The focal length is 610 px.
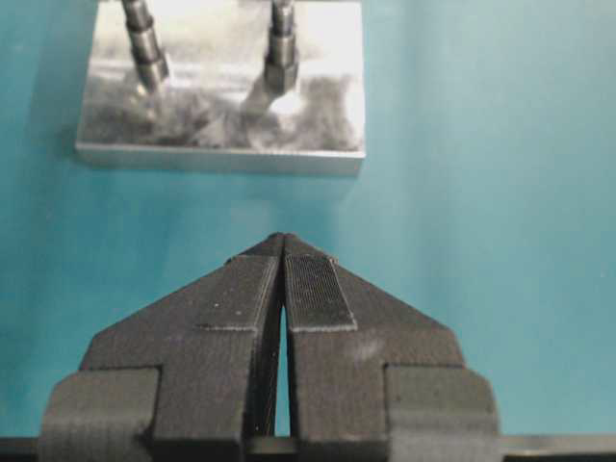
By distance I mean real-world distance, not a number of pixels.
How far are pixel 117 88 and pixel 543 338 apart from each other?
0.745 ft

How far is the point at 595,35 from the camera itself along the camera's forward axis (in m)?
0.34

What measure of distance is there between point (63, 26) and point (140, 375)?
301 millimetres

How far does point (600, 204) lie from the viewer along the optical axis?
0.30 meters

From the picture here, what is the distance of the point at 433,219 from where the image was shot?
0.962 ft

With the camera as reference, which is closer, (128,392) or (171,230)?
(128,392)

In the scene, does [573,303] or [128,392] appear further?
[573,303]

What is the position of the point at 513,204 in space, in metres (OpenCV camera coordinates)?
(0.106, -0.011, 0.298)

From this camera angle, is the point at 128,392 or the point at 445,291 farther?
the point at 445,291

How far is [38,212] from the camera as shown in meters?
0.29

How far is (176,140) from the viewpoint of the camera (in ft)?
0.92

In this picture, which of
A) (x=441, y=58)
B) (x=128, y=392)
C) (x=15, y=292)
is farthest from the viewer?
(x=441, y=58)

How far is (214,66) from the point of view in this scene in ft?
0.97

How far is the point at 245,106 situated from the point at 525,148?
0.14 m

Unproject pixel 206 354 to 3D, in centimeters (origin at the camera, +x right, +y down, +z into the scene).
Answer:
(-1.2, 1.7, 8.2)

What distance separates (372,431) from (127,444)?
0.03m

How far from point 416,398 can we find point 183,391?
0.094 ft

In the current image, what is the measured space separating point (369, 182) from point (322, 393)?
230 millimetres

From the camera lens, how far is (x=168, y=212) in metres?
0.29

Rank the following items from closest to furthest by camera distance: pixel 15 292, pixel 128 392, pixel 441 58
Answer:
pixel 128 392 < pixel 15 292 < pixel 441 58

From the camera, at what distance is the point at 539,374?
0.27m

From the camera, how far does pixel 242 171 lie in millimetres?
295

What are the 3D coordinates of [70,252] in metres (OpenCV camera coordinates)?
(-0.103, 0.012, 0.280)
